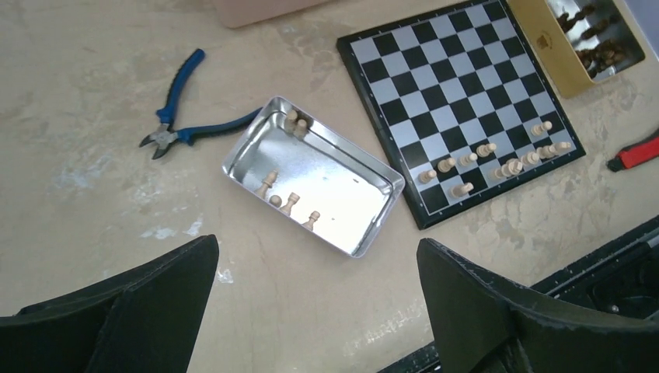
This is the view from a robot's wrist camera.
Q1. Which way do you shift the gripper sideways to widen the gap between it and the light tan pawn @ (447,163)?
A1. left

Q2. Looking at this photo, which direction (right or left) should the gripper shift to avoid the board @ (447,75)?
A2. left

